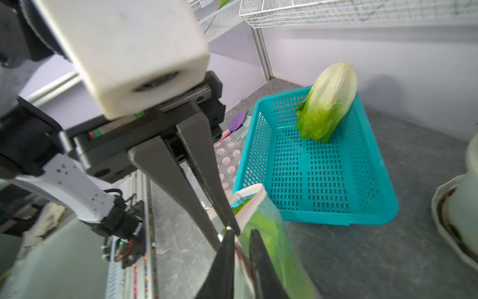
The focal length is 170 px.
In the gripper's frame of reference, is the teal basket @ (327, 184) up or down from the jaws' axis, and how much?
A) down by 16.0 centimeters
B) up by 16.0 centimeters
A) down by 16.0 centimeters

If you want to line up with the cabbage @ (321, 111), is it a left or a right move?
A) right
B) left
A) right

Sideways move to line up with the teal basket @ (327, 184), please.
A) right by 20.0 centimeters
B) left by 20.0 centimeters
A) right by 20.0 centimeters

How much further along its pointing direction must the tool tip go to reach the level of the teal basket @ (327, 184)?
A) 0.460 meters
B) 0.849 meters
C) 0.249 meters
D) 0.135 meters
C) 0.249 meters

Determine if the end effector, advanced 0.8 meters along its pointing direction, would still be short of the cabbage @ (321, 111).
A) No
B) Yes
A) No

